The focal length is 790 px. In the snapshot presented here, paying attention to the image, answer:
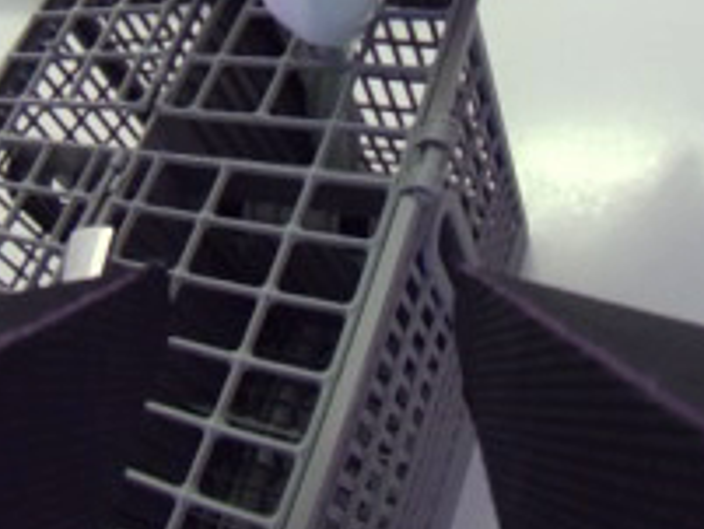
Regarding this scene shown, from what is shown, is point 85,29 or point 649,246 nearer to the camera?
point 85,29

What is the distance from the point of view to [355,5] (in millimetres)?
162

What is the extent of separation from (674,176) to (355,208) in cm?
15.8

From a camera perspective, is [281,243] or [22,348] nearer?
[22,348]

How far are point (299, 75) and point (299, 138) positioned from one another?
17 millimetres

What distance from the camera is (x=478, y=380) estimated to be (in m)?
0.105

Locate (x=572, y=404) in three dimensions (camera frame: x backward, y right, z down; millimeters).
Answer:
(-70, 20, 13)

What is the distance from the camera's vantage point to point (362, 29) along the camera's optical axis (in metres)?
0.169

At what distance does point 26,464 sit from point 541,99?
0.277 meters

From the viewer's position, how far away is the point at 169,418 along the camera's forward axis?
15.0 cm

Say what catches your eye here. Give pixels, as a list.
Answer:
- basket [260, 208]

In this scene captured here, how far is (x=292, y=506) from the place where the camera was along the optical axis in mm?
134

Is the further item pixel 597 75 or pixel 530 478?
pixel 597 75

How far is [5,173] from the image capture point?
21.4 cm

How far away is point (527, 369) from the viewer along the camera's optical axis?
0.083 meters

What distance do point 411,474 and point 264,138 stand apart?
90mm

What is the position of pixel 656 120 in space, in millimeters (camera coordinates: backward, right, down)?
(-286, 117, -51)

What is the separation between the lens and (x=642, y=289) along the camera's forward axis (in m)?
0.258
